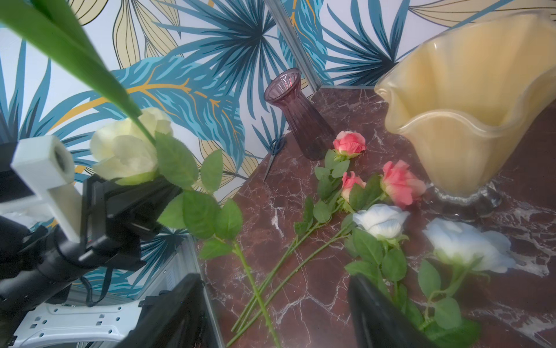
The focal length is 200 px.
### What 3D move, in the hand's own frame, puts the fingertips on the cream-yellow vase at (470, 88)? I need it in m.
It's 0.229 metres right, 0.066 metres up and 0.184 metres forward.

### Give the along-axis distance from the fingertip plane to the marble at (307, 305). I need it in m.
0.161 metres or so.

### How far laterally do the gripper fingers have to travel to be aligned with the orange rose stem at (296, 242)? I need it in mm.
49 millimetres right, more or less.

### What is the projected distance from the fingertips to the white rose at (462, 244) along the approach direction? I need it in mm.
124 millimetres along the approach axis.

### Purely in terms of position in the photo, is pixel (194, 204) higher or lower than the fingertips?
In the photo, pixel (194, 204) appears higher than the fingertips.

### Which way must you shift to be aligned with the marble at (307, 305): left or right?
Right, as far as I can tell.

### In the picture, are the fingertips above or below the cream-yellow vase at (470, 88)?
In the picture, the fingertips are below the cream-yellow vase at (470, 88).

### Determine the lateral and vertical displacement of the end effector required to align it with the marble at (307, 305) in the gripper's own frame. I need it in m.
In gripper coordinates, pointing the fingers straight at the marble at (307, 305) calls for a shift of 0.064 metres right and 0.285 metres down.

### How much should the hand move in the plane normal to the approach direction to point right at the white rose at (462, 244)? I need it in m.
The sideways and vertical offset from the gripper's axis to the white rose at (462, 244) is 0.241 metres right and 0.102 metres down.

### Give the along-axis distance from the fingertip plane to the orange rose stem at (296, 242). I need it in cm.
About 26.3 centimetres.

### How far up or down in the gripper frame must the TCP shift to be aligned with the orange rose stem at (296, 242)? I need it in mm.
The up/down offset of the orange rose stem at (296, 242) from the tool axis, in the gripper's own frame, is 240 millimetres down.

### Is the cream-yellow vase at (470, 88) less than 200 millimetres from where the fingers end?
No

